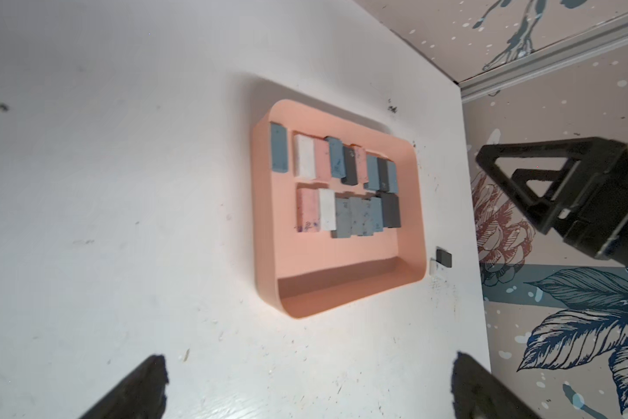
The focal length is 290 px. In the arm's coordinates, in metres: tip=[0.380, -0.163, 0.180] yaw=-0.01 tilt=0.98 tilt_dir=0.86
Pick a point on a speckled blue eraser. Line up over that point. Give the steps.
Speckled blue eraser: pixel (278, 132)
Where the gripper would land: (148, 316)
Gap right in the image ≈ 0.100 m
Gap up in the image ≈ 0.159 m
Image right, in the arm's axes = (cos(yaw), sin(yaw)) = (cos(-0.01), sin(-0.01)) = (1.000, -0.010)
Image up, in the arm's axes = (-sin(yaw), cos(yaw)) = (0.010, 1.000)
Move = gap right × image right + gap up × image up = 0.100 × (1.000, -0.010) + 0.159 × (0.010, 1.000) = (0.102, 0.158) m
Goal = tip + move = (0.380, -0.163) + (0.102, 0.158) = (0.482, -0.005) m
Distance to move = √(0.102² + 0.158²) = 0.188 m
Lined up before moving (within 0.02 m)? 0.188 ≥ 0.02, so no
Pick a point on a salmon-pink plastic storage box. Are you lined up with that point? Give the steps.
Salmon-pink plastic storage box: pixel (316, 271)
Where the gripper would land: (148, 316)
Gap right in the image ≈ 0.168 m
Gap up in the image ≈ 0.029 m
Image right, in the arm's axes = (cos(yaw), sin(yaw)) = (cos(-0.01), sin(-0.01)) = (1.000, -0.010)
Image up, in the arm's axes = (-sin(yaw), cos(yaw)) = (0.010, 1.000)
Move = gap right × image right + gap up × image up = 0.168 × (1.000, -0.010) + 0.029 × (0.010, 1.000) = (0.168, 0.027) m
Goal = tip + move = (0.380, -0.163) + (0.168, 0.027) = (0.548, -0.136) m
Distance to move = √(0.168² + 0.027²) = 0.170 m
Lined up (within 0.02 m)? 0.170 ≥ 0.02, so no
